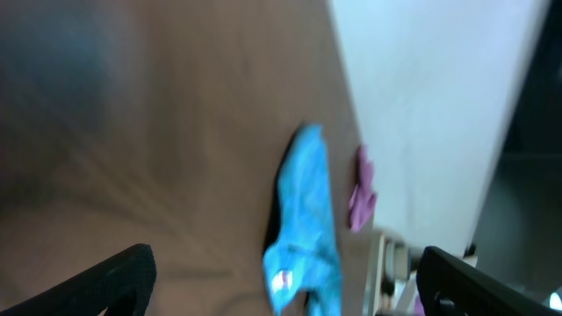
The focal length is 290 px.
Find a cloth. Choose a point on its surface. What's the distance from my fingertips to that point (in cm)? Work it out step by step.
Where the fingertips would meet: at (280, 259), depth ~ 9.5 cm
Cloth: at (363, 197), depth ~ 77.1 cm
Forward = object depth - fingertip depth = 77.1 - 9.5 = 67.6 cm
Right of the fingertips ~ 21.9 cm
Down from the fingertips ~ 7.3 cm
Distance = sqrt(forward**2 + right**2 + down**2) = sqrt(67.6**2 + 21.9**2 + 7.3**2) = 71.4 cm
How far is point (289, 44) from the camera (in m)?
0.395
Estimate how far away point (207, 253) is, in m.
0.254
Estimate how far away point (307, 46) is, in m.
0.460
